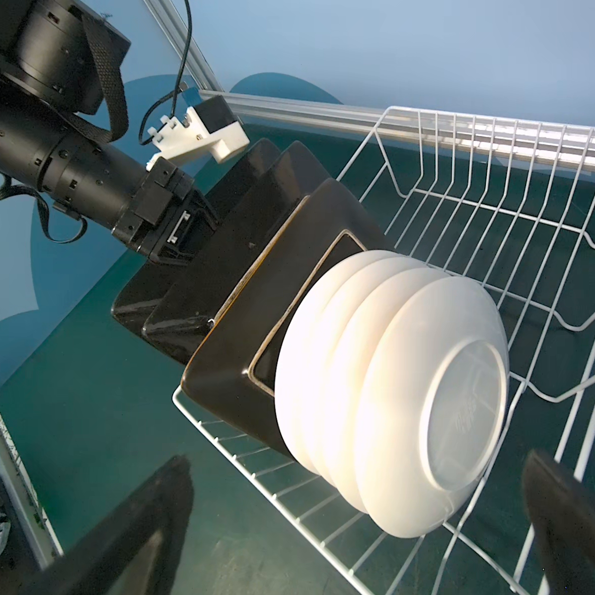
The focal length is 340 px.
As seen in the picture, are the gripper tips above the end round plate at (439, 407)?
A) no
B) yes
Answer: A) no
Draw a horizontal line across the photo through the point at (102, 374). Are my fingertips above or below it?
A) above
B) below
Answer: B) below
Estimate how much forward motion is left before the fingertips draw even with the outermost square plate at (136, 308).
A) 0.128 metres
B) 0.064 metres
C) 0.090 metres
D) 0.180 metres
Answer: D) 0.180 metres
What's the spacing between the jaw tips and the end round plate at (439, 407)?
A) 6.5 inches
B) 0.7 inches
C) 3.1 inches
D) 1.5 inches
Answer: A) 6.5 inches
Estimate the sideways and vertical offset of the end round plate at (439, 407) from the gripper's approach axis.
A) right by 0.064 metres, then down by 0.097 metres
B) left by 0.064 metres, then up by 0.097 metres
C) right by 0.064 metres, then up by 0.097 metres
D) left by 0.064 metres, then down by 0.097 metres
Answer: A) right by 0.064 metres, then down by 0.097 metres
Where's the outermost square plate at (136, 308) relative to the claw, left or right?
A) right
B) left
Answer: B) left
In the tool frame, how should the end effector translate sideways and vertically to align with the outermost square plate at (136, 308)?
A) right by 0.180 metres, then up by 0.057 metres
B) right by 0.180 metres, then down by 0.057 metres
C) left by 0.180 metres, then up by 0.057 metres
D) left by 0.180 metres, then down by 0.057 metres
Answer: D) left by 0.180 metres, then down by 0.057 metres
